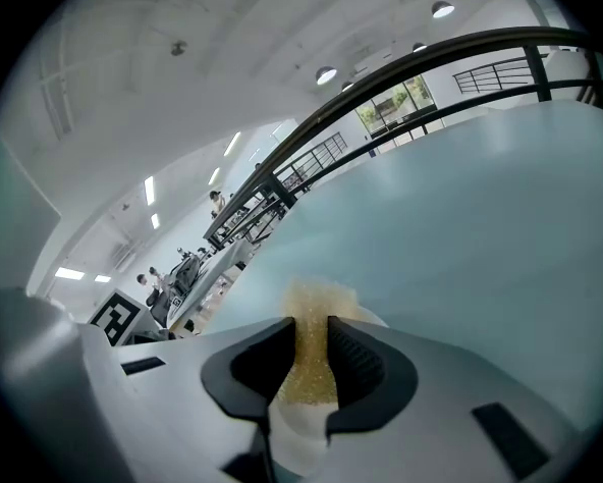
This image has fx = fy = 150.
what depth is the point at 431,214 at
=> 16 cm
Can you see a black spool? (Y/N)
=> N
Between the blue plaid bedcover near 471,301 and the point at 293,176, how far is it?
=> blue plaid bedcover not visible
